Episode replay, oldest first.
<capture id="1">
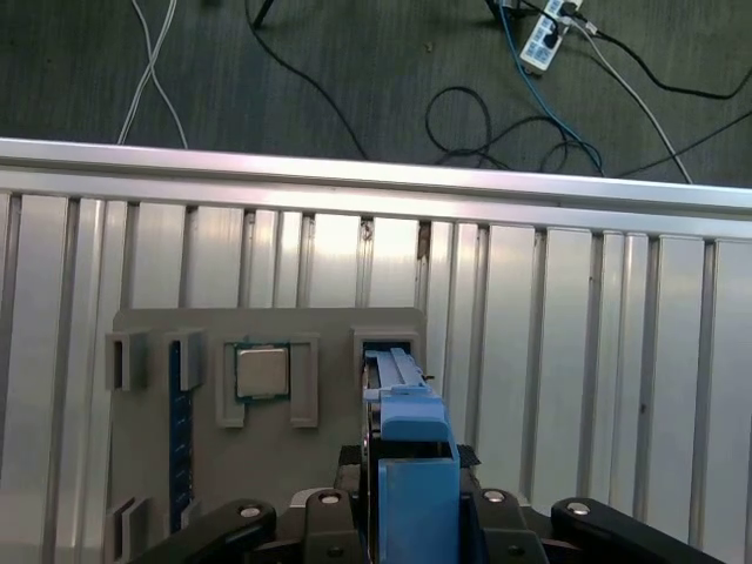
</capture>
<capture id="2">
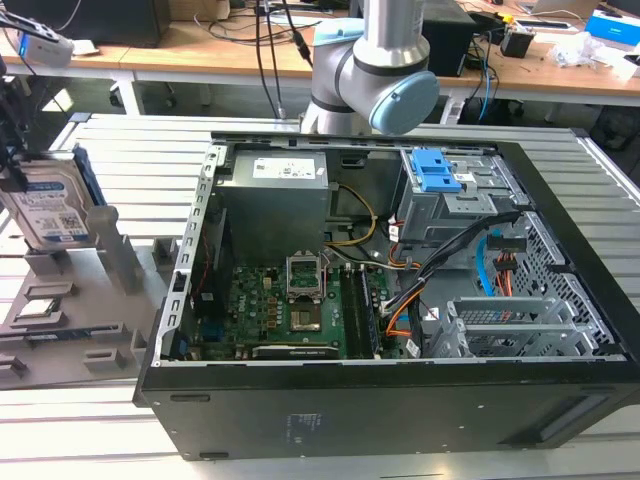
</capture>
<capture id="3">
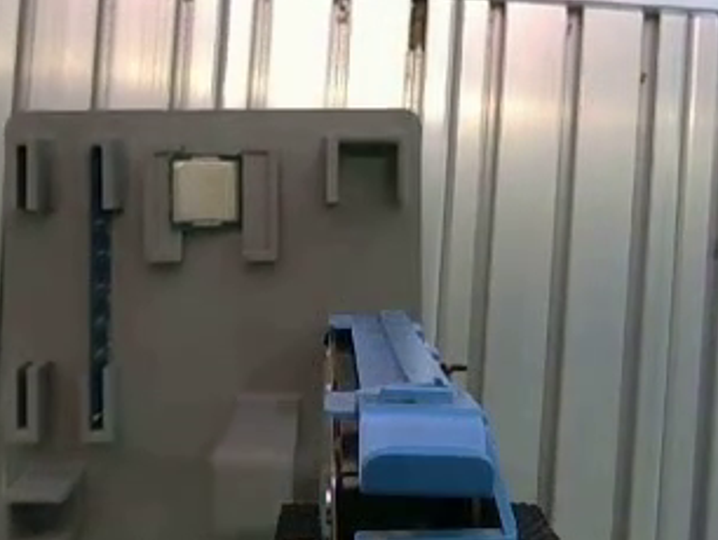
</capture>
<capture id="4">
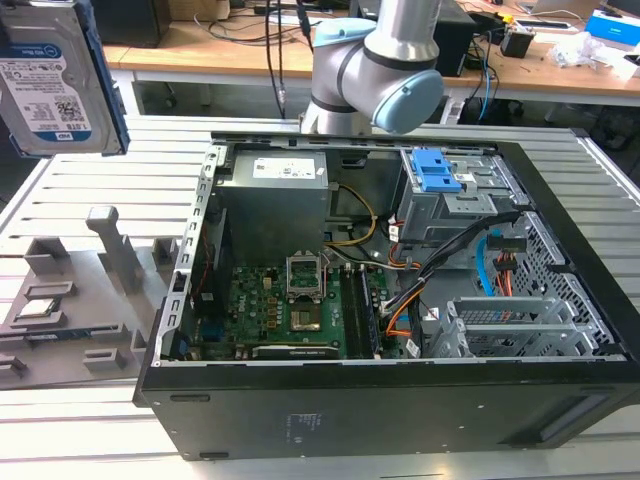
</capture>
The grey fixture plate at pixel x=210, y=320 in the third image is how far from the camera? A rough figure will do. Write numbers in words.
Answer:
forty-six centimetres
